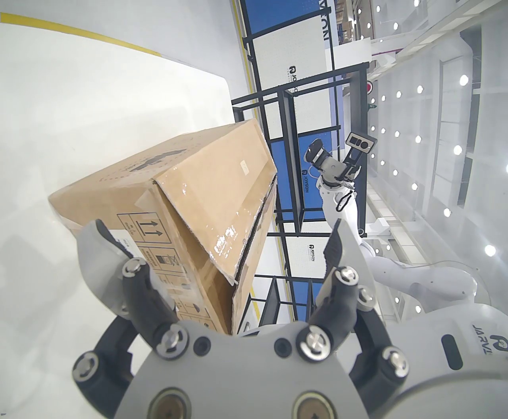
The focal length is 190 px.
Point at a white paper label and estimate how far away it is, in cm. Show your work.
Pixel: (122, 236)
Opposite edges: (115, 229), (143, 257)
Apparent span = √((143 - 115)² + (257 - 229)²) = 40 px
Physical span ≈ 3.4 cm
Depth = focal length × physical span / apparent span = 190 × 3.4 / 40 = 16.1 cm
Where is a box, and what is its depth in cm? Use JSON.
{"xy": [189, 204], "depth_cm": 14.2}
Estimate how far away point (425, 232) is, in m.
4.197
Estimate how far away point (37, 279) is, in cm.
18.5
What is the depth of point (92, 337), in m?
0.232
